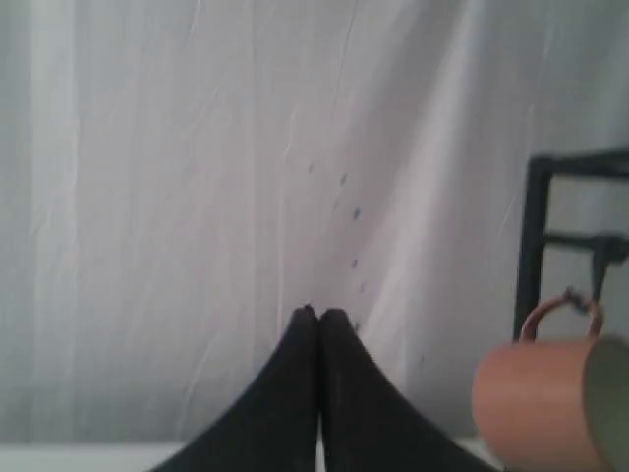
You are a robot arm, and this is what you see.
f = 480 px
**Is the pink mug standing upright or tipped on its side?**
Tipped on its side

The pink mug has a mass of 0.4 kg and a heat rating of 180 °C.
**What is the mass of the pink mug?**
0.4 kg

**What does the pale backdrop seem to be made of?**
It seems to be made of thin fabric or plastic sheeting.

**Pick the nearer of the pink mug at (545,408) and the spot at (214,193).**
The pink mug at (545,408).

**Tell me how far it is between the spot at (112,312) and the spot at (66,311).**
Approx. 68mm.

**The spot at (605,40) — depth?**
Approx. 774mm.

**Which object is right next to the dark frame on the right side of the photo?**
A pink mug is right next to the dark frame.

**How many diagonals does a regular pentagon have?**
Five

